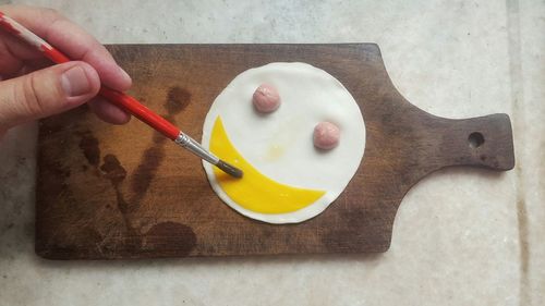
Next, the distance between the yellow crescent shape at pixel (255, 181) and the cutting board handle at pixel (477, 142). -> 141 mm
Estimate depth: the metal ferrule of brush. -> 426 mm
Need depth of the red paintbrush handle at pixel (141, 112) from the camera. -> 408 mm
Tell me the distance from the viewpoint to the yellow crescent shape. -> 451 mm
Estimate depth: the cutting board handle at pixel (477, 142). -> 461 mm
